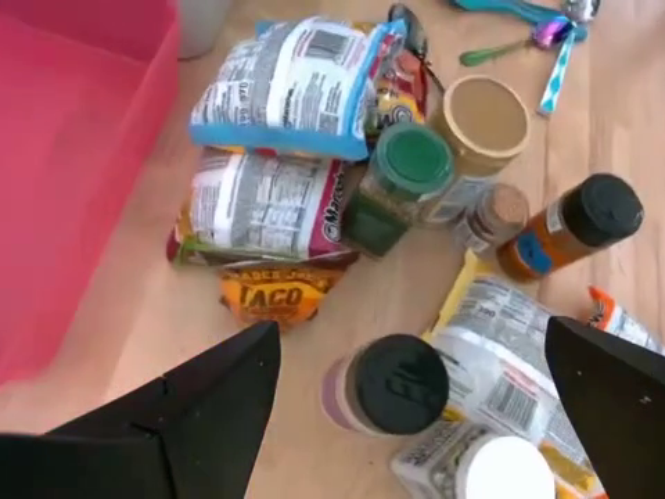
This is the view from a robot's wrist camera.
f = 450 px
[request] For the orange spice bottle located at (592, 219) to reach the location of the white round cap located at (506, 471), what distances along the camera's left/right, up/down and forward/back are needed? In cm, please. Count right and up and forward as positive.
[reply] -7.1, -11.9, -6.5
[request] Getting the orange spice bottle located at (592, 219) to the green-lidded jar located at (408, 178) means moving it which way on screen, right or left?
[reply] left
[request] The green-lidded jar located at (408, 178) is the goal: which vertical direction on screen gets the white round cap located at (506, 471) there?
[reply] up
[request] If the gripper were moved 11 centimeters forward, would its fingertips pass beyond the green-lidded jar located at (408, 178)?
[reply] No.
